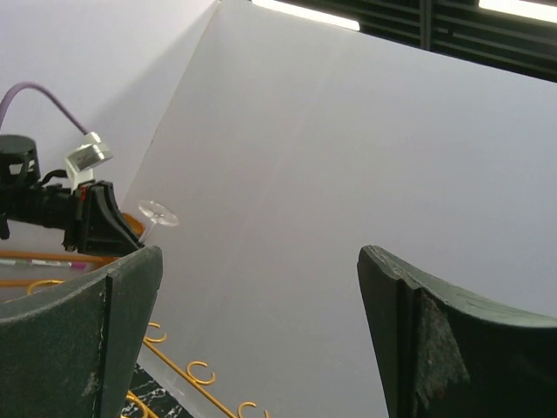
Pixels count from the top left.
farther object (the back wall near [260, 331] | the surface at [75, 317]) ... the back wall near [260, 331]
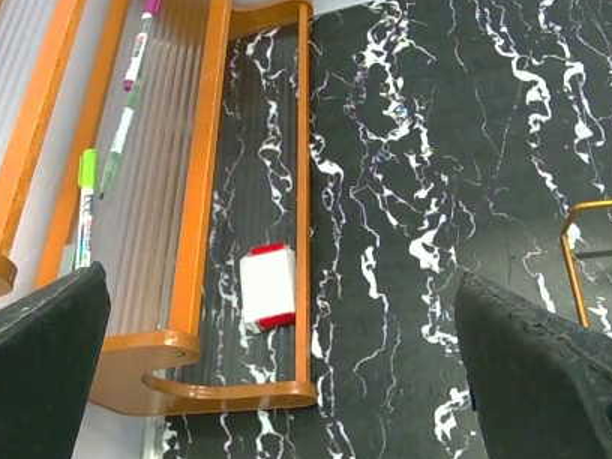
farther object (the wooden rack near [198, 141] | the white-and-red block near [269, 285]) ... the white-and-red block
